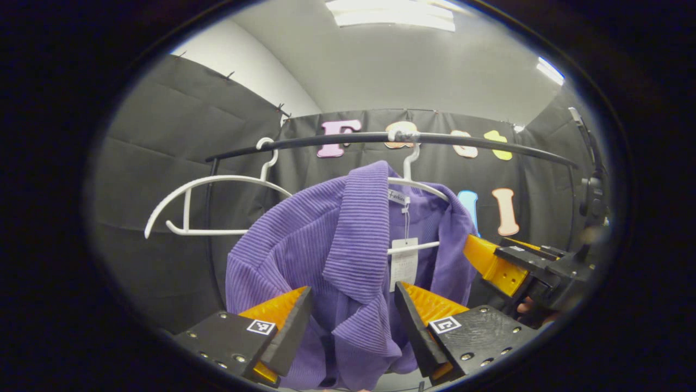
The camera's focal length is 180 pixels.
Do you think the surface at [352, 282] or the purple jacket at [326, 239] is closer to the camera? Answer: The surface at [352, 282].
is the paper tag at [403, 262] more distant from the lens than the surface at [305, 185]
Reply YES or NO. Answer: NO.
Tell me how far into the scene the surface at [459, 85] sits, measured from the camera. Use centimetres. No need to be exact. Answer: Approx. 144 centimetres.
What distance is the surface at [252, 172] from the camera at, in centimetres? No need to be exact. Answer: Approx. 102 centimetres.
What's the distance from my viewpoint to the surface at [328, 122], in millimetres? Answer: Approx. 1163 millimetres.
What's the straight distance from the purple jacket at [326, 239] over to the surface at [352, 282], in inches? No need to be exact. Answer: Approx. 2 inches.
